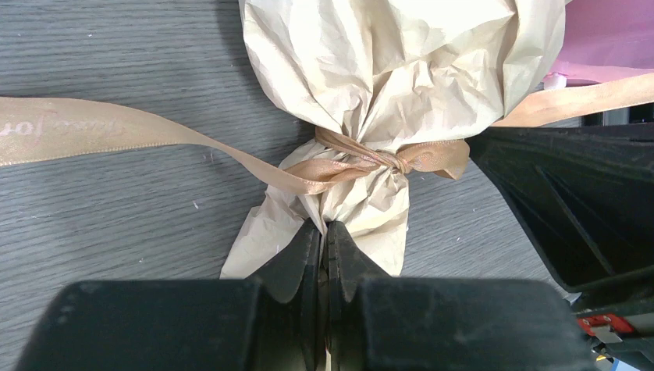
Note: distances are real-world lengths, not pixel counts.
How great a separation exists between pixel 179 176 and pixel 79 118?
0.042 m

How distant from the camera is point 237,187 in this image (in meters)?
0.160

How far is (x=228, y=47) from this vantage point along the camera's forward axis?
148 mm

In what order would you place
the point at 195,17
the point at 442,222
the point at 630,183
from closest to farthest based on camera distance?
the point at 630,183 < the point at 195,17 < the point at 442,222

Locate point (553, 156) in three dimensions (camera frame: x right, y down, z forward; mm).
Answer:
(87, -11, 129)

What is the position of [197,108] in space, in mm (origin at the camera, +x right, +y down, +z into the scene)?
(-56, -33, 146)

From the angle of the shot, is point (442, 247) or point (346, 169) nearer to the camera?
point (346, 169)

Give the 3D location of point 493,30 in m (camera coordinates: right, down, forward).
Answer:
(0.058, -0.054, 0.116)

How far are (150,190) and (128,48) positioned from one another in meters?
0.057

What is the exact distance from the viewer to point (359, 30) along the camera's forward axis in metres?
0.114

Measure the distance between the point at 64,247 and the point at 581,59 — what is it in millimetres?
299

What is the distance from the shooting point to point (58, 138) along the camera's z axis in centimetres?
12.5

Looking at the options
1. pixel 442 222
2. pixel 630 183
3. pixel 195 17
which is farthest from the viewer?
pixel 442 222

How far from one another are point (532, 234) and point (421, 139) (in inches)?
2.69

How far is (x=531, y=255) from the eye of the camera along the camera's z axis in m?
0.282

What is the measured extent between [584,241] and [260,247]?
0.131 metres

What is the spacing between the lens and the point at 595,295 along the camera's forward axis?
12.7 centimetres

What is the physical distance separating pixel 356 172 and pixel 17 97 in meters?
0.125

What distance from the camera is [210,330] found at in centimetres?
3.2

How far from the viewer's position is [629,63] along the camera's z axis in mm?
222

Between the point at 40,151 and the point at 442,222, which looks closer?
the point at 40,151

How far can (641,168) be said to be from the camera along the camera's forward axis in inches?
4.16
